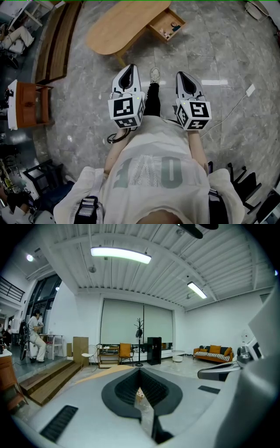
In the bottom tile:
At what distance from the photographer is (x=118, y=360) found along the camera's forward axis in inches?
79.20

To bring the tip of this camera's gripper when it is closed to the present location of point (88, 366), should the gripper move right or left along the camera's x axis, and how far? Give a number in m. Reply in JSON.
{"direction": "left", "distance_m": 1.760}

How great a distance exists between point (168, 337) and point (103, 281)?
379.2cm

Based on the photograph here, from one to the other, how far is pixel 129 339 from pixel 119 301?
169.3 cm

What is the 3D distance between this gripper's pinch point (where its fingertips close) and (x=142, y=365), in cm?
240.1

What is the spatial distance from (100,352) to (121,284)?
265.2 centimetres

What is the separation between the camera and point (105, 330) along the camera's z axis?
93.25 inches

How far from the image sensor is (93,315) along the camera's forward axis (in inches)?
81.13

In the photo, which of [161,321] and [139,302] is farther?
[161,321]

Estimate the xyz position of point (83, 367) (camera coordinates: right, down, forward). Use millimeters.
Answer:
(-1834, 1042, 1677)

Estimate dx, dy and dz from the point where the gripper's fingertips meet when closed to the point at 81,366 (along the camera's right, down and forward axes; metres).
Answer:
(-1.887, 0.931, 1.521)

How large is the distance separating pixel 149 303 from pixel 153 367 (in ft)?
8.894

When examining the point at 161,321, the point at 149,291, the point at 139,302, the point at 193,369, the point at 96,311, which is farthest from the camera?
the point at 161,321

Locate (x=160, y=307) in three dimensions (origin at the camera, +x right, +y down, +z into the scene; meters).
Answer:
(1.067, -1.484, 3.176)

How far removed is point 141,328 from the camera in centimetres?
283.3

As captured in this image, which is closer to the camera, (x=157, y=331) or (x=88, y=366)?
(x=88, y=366)

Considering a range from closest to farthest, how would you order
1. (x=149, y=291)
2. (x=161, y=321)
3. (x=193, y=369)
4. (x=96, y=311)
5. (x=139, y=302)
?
1. (x=193, y=369)
2. (x=96, y=311)
3. (x=149, y=291)
4. (x=139, y=302)
5. (x=161, y=321)

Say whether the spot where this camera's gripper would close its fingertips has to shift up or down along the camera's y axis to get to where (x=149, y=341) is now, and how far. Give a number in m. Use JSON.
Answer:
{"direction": "down", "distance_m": 0.172}

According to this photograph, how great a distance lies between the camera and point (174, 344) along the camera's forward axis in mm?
3262

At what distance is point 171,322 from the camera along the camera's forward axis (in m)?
3.405

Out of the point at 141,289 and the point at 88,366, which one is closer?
the point at 88,366

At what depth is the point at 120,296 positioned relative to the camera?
2.394m

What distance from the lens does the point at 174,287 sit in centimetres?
204.0

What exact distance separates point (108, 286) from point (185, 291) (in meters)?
3.099

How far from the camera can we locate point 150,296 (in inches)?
106.46

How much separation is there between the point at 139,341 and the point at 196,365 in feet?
7.814

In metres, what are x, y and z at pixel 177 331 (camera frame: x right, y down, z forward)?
(2.046, -0.229, 3.263)
